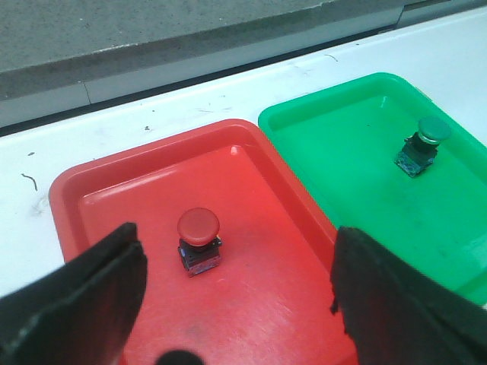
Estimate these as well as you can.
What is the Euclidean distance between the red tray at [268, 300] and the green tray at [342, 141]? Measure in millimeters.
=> 254 millimetres
